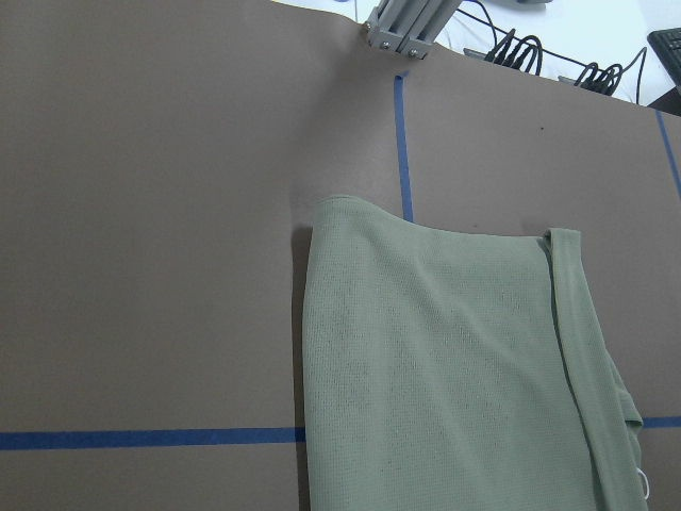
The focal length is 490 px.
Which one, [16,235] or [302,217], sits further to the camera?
[302,217]

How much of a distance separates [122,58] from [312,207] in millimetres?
196

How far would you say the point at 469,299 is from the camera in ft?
1.457

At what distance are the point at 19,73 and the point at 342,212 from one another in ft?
0.866

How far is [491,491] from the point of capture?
0.388m

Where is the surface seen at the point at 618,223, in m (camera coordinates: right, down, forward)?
(0.315, -0.040, 0.561)

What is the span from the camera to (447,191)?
19.05 inches

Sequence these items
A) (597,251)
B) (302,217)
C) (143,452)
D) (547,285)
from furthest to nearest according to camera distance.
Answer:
(597,251)
(547,285)
(302,217)
(143,452)

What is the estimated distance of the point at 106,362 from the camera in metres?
0.323

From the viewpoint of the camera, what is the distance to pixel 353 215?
15.96 inches

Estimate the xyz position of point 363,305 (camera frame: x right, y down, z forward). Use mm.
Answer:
(18, 37, 397)

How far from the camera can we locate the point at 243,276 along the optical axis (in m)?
0.378

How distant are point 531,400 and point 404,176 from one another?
23.1 centimetres

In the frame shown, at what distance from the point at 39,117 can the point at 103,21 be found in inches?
4.21

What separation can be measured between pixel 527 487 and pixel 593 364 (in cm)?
13.5

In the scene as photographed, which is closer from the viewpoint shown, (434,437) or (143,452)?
(143,452)

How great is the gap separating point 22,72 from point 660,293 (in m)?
0.643

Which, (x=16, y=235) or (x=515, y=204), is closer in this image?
(x=16, y=235)

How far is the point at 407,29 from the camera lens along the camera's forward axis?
0.498 metres

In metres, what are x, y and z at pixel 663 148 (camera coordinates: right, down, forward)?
(0.422, -0.144, 0.645)

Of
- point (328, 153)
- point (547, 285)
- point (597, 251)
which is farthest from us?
point (597, 251)

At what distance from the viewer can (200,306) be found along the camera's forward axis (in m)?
0.358

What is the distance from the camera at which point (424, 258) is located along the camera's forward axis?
1.439 ft
